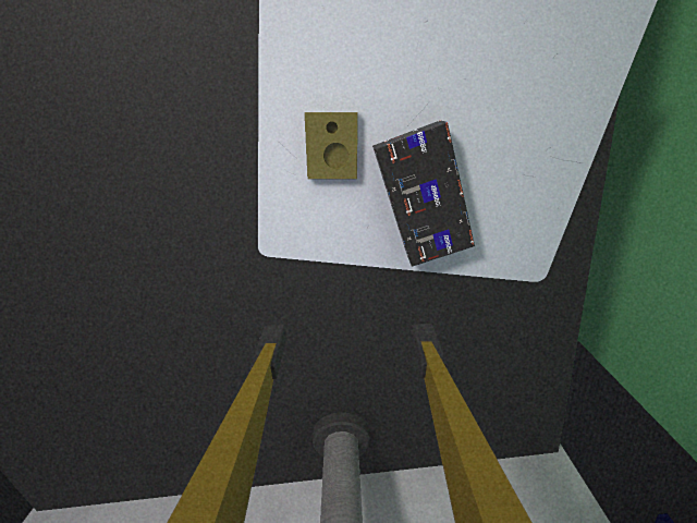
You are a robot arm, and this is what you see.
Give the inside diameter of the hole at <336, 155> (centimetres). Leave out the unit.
2.7

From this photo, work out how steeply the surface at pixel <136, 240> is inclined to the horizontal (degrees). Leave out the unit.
0

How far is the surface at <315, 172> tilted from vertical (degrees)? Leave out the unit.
89

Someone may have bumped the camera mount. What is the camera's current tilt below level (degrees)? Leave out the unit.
65

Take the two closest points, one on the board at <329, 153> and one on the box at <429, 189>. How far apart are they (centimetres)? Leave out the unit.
1.6

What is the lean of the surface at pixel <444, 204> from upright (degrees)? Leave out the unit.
90

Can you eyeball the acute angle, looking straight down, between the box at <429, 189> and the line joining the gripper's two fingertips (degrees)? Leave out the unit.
71

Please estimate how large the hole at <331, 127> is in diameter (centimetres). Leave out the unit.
1.2

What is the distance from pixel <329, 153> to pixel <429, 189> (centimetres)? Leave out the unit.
11.3

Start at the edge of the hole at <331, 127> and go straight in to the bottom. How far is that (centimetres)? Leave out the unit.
0.9

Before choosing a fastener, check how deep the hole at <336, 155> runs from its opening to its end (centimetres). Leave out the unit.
0.6

